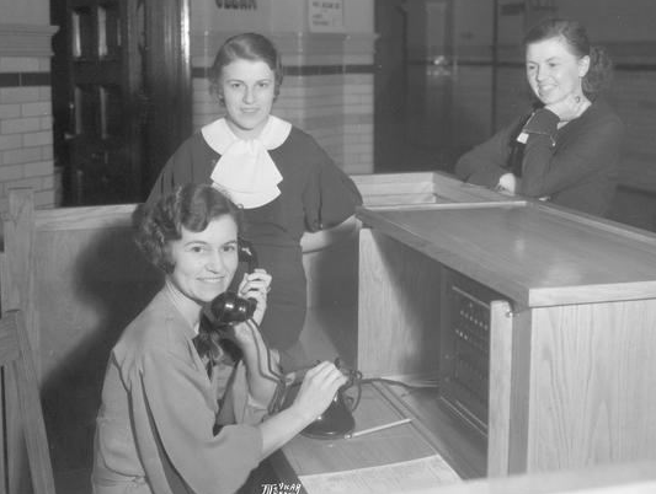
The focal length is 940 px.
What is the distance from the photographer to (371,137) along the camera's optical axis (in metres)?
5.03

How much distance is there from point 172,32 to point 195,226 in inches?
112

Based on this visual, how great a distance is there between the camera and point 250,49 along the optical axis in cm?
188

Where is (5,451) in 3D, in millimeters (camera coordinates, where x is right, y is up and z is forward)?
(-637, -405, 1858)

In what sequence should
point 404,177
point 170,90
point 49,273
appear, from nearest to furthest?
point 49,273, point 404,177, point 170,90

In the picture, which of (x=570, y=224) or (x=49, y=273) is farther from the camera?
(x=49, y=273)

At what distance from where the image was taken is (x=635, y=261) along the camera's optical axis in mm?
1096

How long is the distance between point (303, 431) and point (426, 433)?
0.58 feet

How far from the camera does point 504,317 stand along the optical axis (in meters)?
0.97

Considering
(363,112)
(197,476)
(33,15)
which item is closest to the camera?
(197,476)

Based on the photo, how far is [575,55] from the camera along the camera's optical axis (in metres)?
2.04

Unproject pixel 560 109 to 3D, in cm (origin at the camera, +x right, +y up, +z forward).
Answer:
(50, 30, 202)

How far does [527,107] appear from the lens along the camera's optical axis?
223cm

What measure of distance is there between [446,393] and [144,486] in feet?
1.61

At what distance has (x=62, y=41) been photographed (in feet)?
15.1

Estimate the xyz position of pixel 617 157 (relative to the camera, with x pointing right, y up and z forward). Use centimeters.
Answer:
(60, 18, 193)

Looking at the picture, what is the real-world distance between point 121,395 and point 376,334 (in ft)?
1.89

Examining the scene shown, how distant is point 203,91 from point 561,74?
2336mm

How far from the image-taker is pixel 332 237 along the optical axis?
2053 millimetres

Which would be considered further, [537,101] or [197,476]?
[537,101]

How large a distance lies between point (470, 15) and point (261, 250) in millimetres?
7961

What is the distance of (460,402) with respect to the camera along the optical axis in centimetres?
141

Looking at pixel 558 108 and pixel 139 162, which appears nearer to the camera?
pixel 558 108
